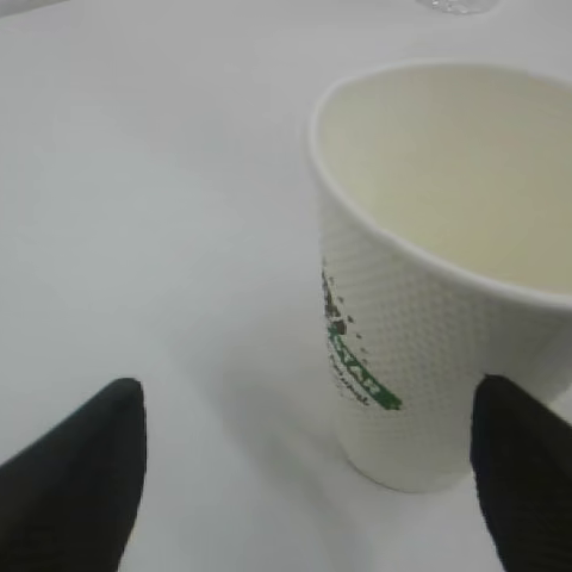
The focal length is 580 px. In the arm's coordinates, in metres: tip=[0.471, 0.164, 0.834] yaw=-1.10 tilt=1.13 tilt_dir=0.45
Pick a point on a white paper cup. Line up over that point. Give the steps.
White paper cup: at (479, 287)
Where the gripper would land: (297, 558)
Gap right in the picture ≈ 0.030 m
Gap up in the picture ≈ 0.010 m
Picture right, in the arm's axes = (cos(yaw), sin(yaw)) = (cos(-1.10), sin(-1.10)) = (0.454, -0.891)
Picture up, in the arm's axes = (-sin(yaw), cos(yaw)) = (0.891, 0.454)
Move = gap right × picture right + gap up × picture up = 0.030 × (0.454, -0.891) + 0.010 × (0.891, 0.454) = (0.023, -0.022) m
Target = tip + move = (0.471, 0.164) + (0.023, -0.022) = (0.494, 0.142) m
Length of the move = √(0.023² + (-0.022)²) = 0.032 m
Lined up before the move (within 0.02 m)? 0.032 ≥ 0.02, so no
